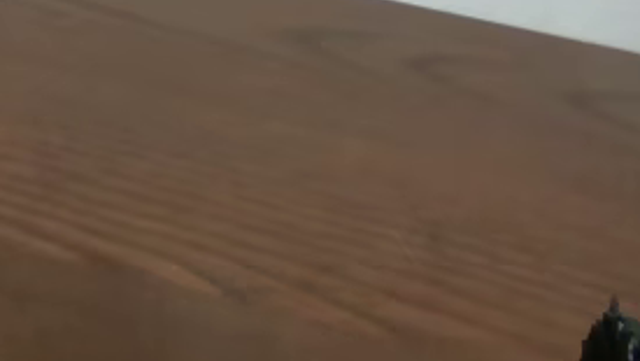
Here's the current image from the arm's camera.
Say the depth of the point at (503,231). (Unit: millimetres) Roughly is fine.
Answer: 406 mm.
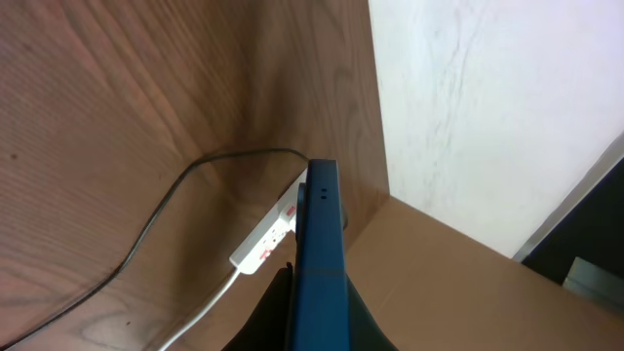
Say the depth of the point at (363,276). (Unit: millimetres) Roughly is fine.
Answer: 852 mm.
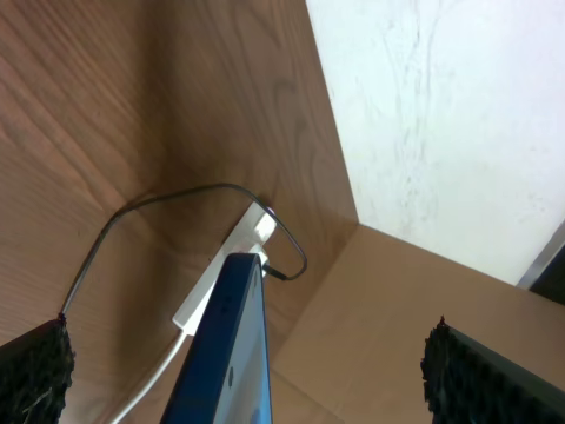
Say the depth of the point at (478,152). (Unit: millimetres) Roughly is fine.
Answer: 546 mm.
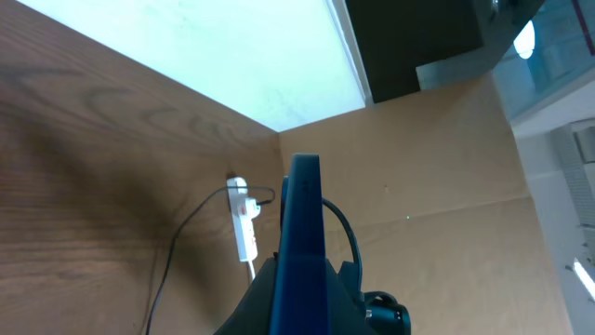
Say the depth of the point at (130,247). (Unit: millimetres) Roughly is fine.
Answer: 453 mm.
